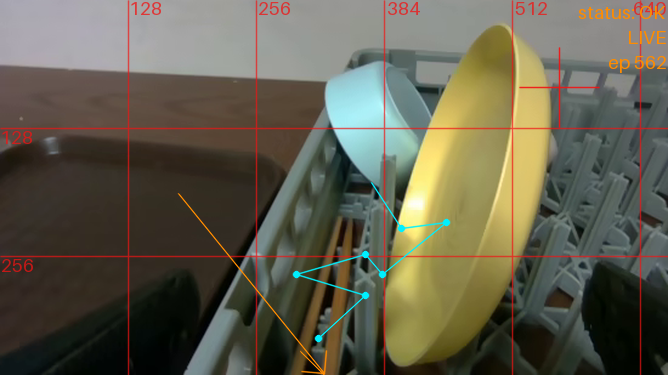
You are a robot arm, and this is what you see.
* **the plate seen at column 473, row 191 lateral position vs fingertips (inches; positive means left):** -2.1
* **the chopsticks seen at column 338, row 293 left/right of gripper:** left
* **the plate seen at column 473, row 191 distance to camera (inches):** 9.5
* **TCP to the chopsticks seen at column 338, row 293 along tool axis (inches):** 5.0
